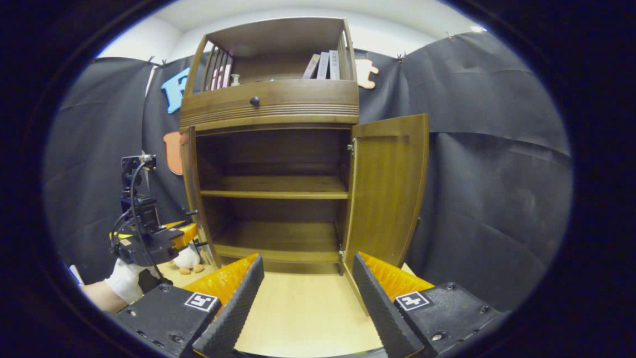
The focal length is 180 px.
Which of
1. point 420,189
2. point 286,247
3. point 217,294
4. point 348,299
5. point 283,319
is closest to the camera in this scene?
point 217,294

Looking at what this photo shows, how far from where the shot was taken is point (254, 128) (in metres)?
0.45

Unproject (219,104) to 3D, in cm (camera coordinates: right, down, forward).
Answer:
(-28.3, -25.5, 41.7)

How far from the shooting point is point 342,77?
61.1 centimetres

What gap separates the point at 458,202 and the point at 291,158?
87.1 centimetres

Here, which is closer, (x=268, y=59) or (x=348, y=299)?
(x=348, y=299)

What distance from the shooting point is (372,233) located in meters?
0.37

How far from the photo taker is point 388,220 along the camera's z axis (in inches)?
12.14

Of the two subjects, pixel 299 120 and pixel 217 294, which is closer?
pixel 217 294

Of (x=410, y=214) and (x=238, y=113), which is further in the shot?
(x=238, y=113)

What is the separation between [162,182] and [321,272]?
1001 millimetres

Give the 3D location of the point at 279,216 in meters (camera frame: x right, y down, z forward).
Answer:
(-0.193, 0.216, 0.866)

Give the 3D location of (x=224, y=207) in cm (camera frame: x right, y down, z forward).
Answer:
(-43.7, 14.9, 73.5)

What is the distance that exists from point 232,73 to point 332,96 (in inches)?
25.90

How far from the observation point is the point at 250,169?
808 mm

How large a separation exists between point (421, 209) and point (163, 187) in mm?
1566

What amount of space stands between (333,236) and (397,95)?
114.6 centimetres

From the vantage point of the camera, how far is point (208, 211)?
23.25 inches

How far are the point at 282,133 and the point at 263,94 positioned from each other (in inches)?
14.32

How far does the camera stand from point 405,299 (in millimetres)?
66

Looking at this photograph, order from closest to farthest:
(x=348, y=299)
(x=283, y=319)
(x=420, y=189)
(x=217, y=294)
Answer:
(x=217, y=294)
(x=420, y=189)
(x=283, y=319)
(x=348, y=299)

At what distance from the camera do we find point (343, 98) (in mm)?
447

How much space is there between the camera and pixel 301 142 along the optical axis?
0.81m
